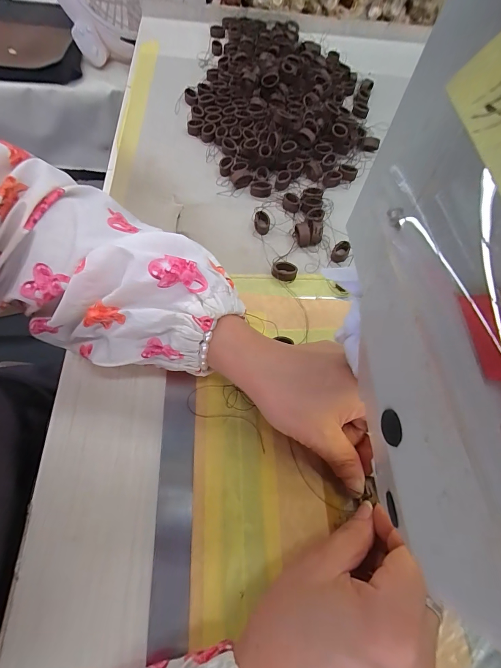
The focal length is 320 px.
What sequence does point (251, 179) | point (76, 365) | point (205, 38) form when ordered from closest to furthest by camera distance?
point (76, 365), point (251, 179), point (205, 38)

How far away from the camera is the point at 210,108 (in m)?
0.383

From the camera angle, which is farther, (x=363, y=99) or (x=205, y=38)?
(x=205, y=38)

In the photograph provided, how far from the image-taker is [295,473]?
0.218 meters

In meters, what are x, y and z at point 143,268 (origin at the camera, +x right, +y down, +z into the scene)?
(-0.059, -0.036, 0.180)

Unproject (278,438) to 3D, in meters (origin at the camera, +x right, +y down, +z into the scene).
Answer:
(0.019, 0.072, 0.225)

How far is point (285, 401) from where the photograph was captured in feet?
0.618

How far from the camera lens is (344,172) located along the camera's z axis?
35.6cm

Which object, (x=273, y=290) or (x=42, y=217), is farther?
(x=273, y=290)

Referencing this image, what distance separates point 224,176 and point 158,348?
0.755ft

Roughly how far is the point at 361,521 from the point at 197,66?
1.814 feet

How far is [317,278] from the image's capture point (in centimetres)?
29.2

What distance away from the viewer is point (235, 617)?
18.0 centimetres

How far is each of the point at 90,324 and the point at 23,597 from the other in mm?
158

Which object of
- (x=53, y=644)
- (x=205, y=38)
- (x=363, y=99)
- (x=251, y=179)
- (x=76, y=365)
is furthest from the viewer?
(x=205, y=38)

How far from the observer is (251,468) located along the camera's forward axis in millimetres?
215

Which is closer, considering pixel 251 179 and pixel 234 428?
pixel 234 428

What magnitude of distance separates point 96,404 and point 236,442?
0.105 metres

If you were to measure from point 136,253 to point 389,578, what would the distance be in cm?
20.1

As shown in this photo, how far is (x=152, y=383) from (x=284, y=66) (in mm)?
411

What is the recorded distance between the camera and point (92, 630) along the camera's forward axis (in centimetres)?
17.9

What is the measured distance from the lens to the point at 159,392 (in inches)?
9.48

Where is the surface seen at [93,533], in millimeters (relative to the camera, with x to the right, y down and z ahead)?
(-97, 123, 200)
